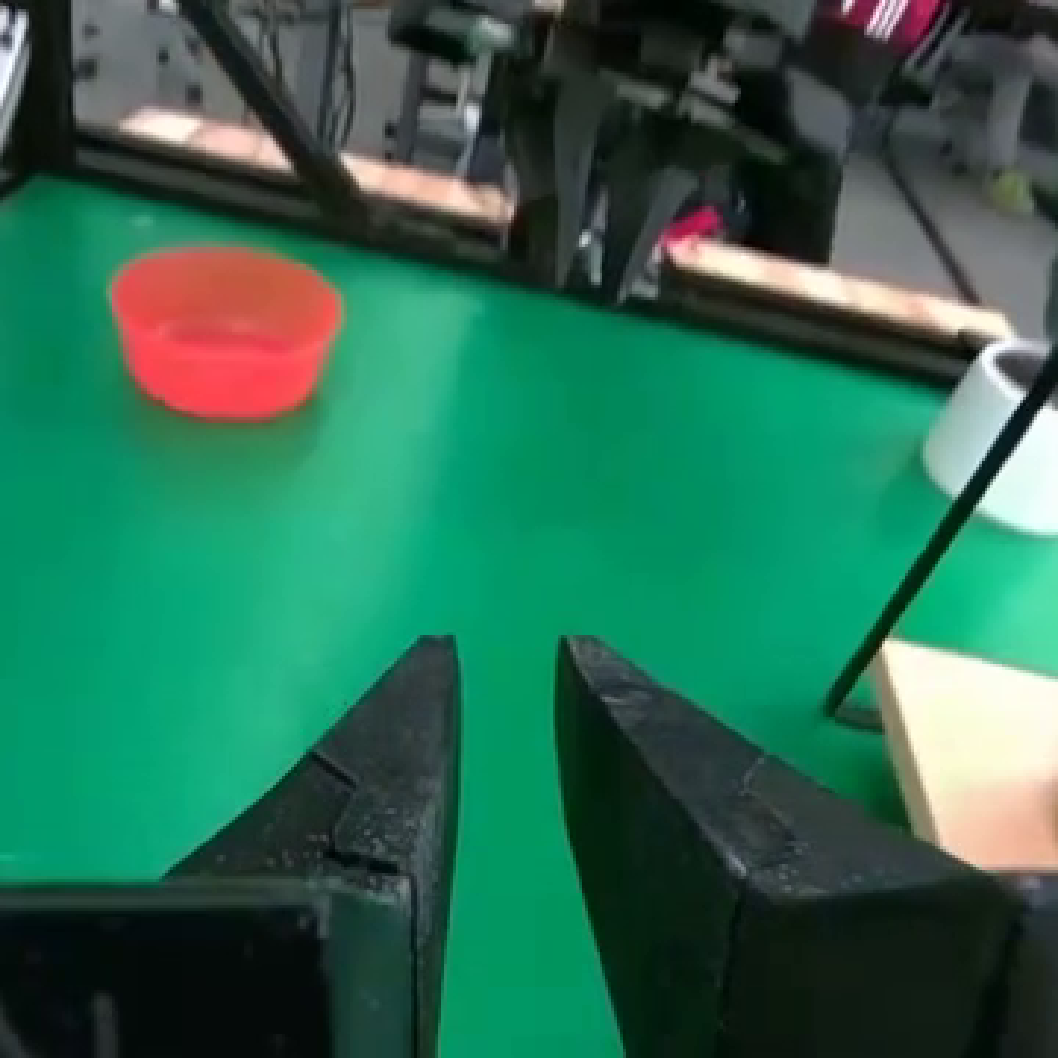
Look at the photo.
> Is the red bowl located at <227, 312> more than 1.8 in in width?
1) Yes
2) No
1)
